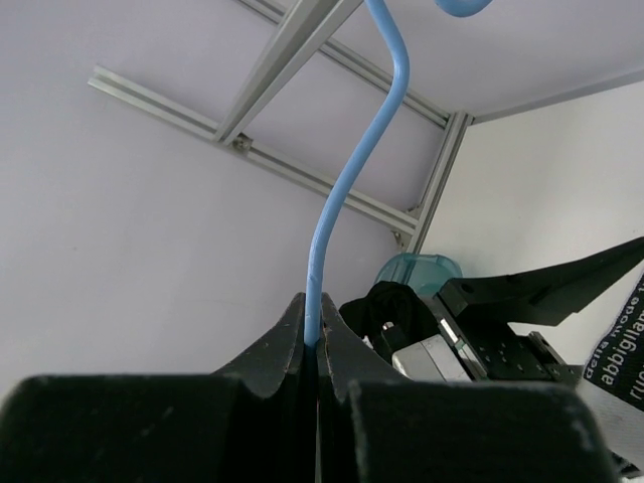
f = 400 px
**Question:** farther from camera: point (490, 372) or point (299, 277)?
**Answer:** Looks like point (299, 277).

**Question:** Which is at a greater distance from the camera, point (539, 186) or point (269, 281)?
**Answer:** Point (269, 281) is farther.

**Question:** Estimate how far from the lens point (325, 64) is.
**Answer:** Depth: 0.83 m.

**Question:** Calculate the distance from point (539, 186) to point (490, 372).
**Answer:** Approximately 0.56 m.

